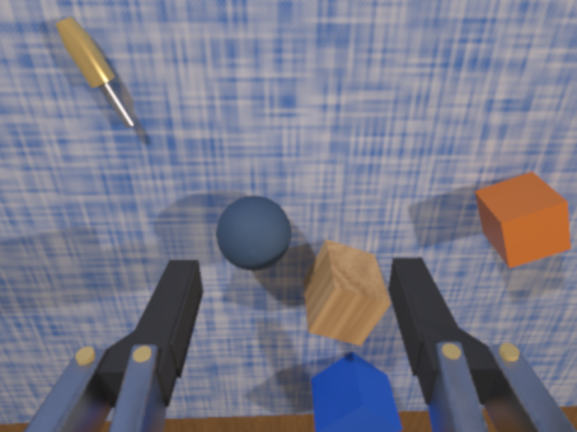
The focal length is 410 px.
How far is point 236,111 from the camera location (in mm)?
157

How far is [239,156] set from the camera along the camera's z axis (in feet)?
0.551

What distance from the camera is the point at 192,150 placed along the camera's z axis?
0.166 metres

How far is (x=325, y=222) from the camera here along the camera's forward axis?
0.187 m

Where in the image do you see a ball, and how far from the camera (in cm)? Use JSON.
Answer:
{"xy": [254, 233], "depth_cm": 15.5}

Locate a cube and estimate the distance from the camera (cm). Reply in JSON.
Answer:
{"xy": [354, 404], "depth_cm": 21.4}

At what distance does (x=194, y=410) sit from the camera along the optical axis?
0.262m

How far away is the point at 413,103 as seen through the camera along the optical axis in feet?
0.517

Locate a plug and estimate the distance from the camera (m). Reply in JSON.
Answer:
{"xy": [91, 64], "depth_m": 0.138}

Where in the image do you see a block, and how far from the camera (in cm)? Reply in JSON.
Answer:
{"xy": [345, 293], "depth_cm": 16.8}

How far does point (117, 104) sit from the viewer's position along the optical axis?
0.486 feet
